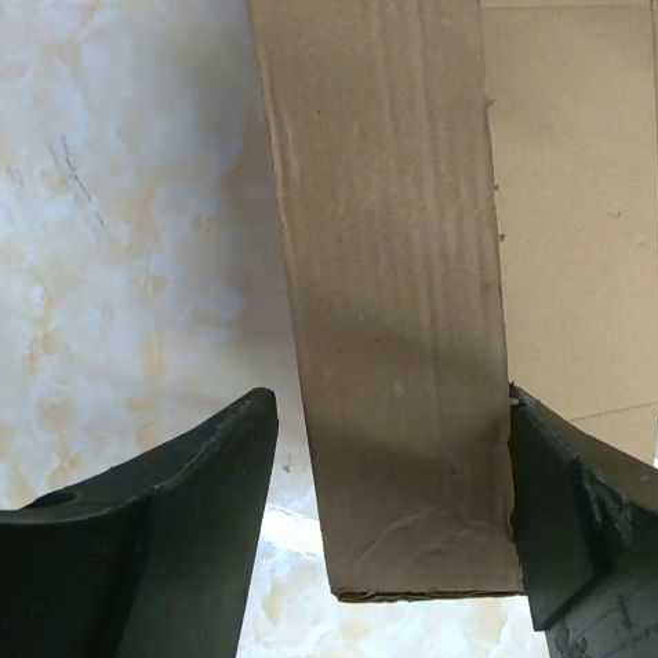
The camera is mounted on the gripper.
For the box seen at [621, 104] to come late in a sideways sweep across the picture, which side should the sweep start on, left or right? left
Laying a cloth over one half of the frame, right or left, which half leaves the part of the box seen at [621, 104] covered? right
